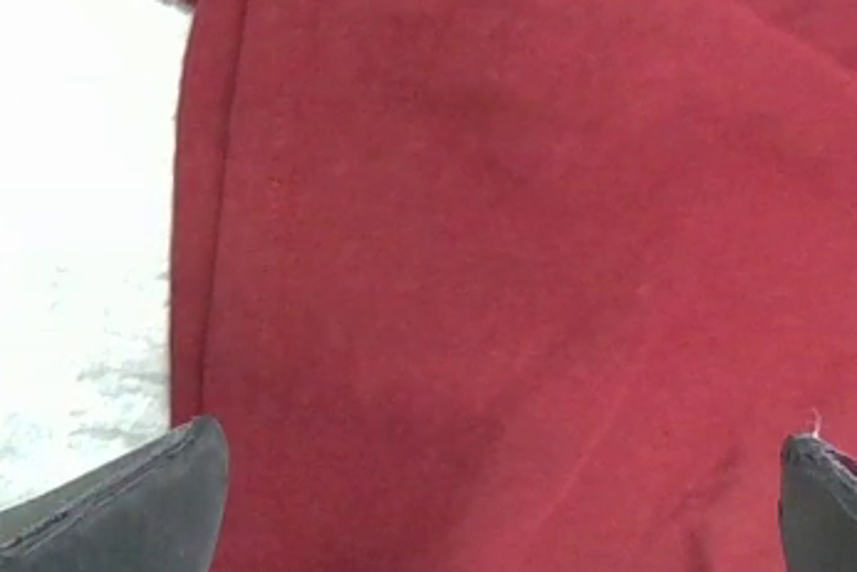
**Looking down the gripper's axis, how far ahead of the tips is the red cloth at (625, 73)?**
6.5 inches.

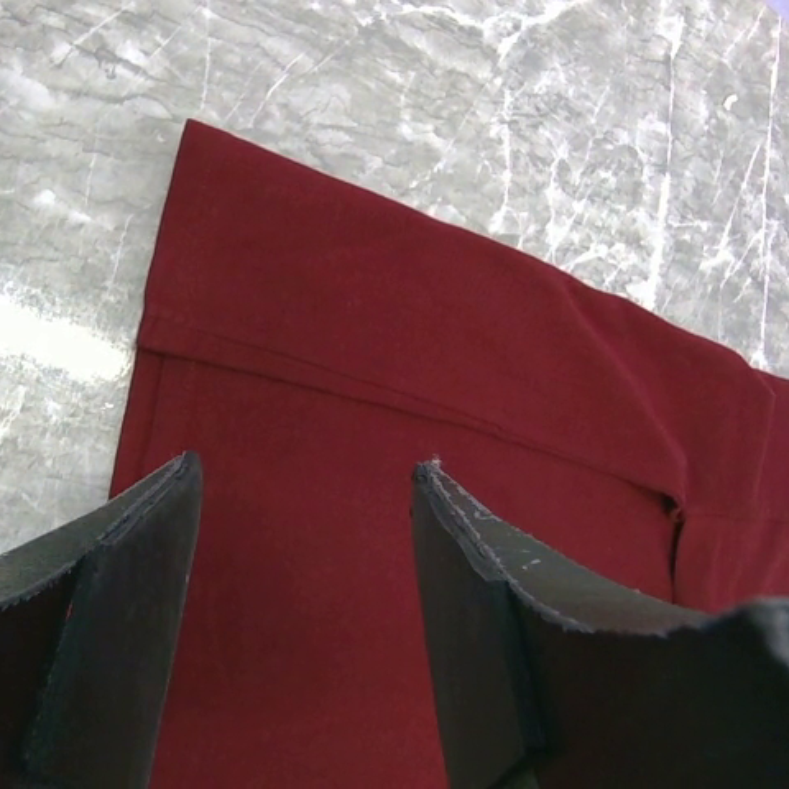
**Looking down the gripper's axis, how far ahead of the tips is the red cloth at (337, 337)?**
5.6 inches.

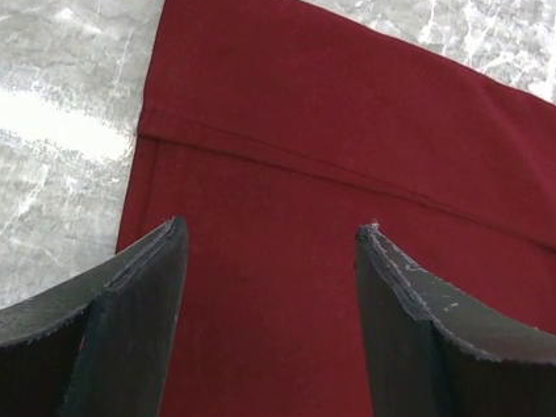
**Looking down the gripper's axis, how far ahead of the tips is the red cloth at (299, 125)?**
5.6 inches.

